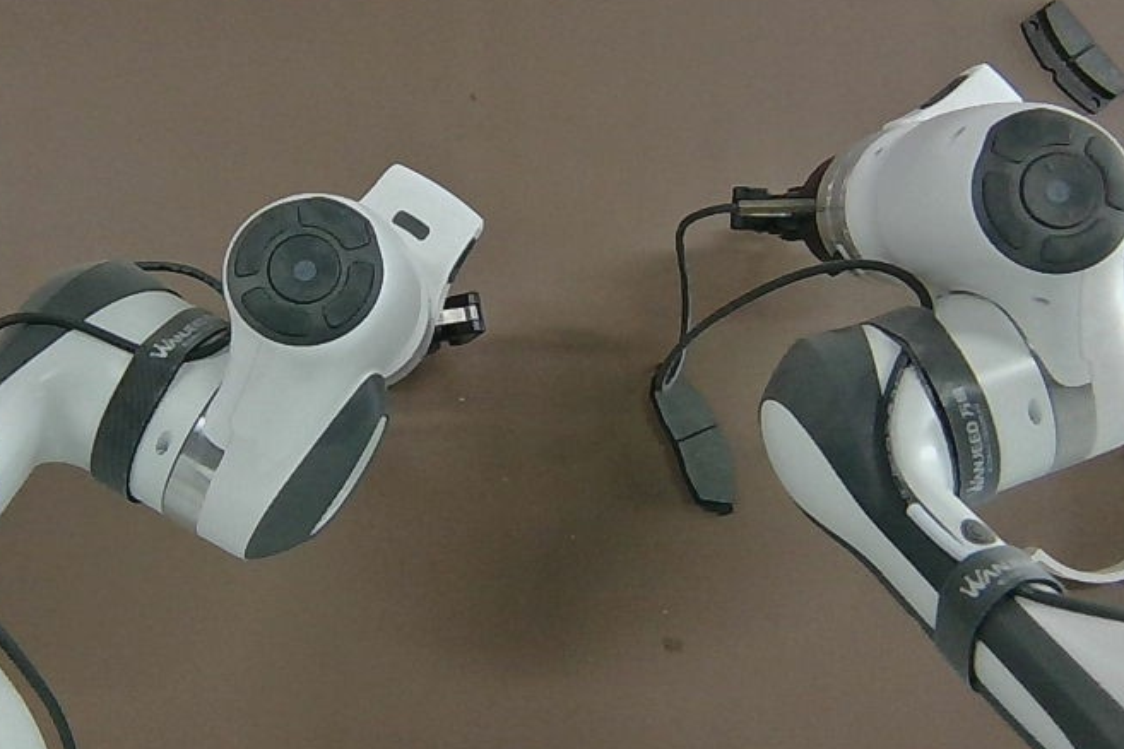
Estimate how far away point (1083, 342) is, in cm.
51.5
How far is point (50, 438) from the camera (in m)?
0.558
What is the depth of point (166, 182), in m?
0.893
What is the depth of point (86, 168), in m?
0.893
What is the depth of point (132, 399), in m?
0.548
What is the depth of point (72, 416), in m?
0.555
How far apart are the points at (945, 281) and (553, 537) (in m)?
0.394
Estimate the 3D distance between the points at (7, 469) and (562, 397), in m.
0.448
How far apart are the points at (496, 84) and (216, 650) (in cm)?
47.1
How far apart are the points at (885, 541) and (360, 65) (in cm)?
55.8
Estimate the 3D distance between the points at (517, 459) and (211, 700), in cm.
28.1
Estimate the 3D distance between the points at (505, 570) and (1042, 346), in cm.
44.0
